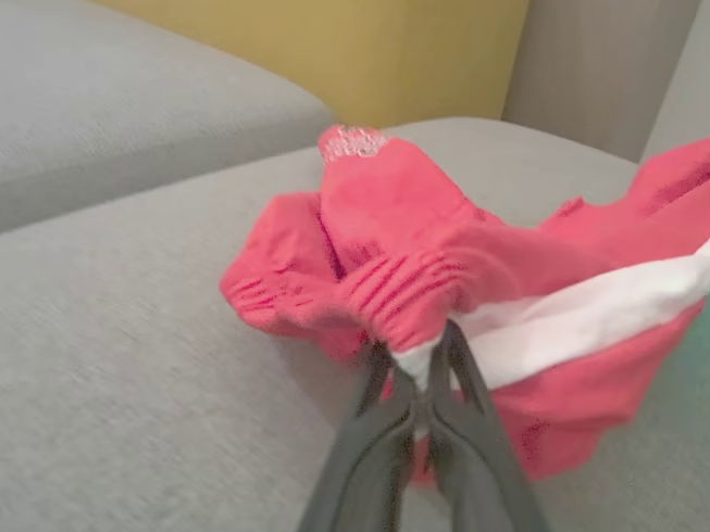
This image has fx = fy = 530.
Compute the depth of point (306,401) in camera coordinates. Use inches.
Answer: 8.0
Does point (287,400) lie beyond 6 in of the camera?
Answer: yes
What is the distance between the camera and point (249,194), in inches?
Answer: 14.7
Give me the range from the camera to point (368,99). Use inches.
Answer: 28.4
How far is point (707,393) from me, looking through this camera, in inches?
Answer: 9.0
